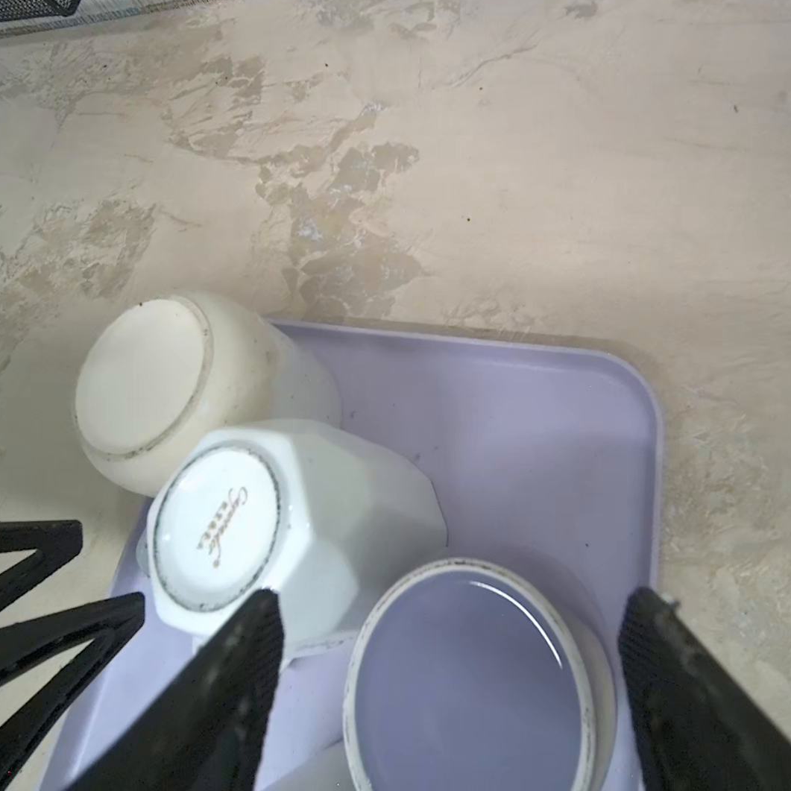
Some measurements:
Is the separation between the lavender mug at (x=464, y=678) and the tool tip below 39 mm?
No.
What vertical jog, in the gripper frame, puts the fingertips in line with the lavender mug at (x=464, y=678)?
61 mm down.
